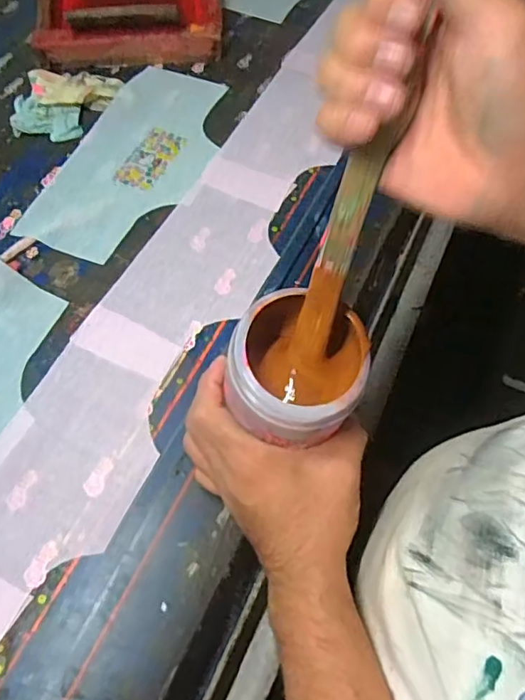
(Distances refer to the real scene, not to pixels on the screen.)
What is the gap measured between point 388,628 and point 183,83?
26.43 inches

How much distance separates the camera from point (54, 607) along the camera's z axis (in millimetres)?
429

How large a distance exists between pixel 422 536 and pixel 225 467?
13.2 cm

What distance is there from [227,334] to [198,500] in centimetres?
15.8

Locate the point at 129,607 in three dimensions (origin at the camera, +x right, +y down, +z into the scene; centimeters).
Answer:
(-10.3, 19.4, 43.4)

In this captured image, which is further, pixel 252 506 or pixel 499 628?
pixel 252 506

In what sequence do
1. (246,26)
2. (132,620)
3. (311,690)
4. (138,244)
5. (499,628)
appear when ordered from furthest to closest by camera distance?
1. (246,26)
2. (138,244)
3. (132,620)
4. (311,690)
5. (499,628)

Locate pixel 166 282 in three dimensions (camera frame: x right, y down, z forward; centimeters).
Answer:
(-10.2, -7.3, 56.9)

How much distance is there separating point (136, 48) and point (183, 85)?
8.0 cm

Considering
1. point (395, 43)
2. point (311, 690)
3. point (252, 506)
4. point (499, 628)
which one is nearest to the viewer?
point (395, 43)

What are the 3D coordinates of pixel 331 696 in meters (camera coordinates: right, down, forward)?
(0.038, 0.193, 0.331)

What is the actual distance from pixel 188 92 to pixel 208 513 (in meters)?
0.542

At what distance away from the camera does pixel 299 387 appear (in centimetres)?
37.3

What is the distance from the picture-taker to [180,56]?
72.0 centimetres

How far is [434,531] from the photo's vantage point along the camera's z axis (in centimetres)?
35.0

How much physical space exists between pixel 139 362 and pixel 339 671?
298 mm

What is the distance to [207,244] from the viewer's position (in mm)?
588

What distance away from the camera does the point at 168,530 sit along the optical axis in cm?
45.9

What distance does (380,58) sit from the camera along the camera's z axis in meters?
0.253

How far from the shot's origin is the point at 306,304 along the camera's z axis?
348 millimetres

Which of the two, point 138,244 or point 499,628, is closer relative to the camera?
point 499,628

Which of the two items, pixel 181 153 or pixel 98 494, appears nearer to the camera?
pixel 98 494

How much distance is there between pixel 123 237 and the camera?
594 millimetres
